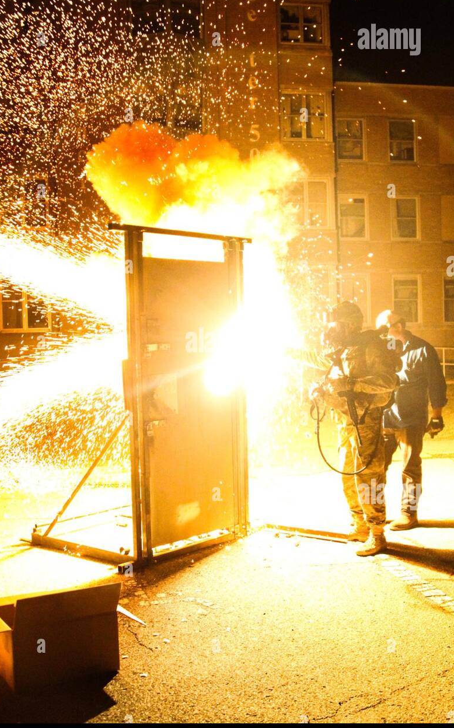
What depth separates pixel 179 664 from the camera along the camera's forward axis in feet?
12.4

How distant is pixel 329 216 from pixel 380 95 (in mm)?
5712

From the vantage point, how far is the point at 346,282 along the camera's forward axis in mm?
25601

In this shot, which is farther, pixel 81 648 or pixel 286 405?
pixel 286 405

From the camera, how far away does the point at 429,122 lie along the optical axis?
89.7 feet

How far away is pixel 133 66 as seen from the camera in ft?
71.4

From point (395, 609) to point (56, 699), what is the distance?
232 centimetres

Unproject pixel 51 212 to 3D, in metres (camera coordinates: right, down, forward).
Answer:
(-5.07, -4.37, 19.39)

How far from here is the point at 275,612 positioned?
14.9ft

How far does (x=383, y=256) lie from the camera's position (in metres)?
26.5

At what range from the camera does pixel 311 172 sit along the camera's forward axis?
81.4 ft

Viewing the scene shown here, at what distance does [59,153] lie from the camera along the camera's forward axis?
65.4ft

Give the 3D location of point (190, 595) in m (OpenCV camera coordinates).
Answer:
(-0.27, 1.68, 4.88)

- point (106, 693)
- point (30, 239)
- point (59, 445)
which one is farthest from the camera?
point (30, 239)

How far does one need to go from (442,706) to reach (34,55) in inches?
892

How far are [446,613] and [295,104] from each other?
2286 cm

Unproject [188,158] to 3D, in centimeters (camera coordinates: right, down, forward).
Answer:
(-60, -316, 1038)

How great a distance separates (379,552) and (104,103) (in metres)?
17.6

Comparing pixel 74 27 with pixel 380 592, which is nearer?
pixel 380 592

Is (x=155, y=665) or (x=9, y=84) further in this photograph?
(x=9, y=84)

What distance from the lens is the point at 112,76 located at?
844 inches

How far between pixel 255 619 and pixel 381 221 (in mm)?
24121

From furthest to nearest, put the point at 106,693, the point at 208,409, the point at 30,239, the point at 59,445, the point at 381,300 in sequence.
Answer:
the point at 381,300
the point at 30,239
the point at 59,445
the point at 208,409
the point at 106,693
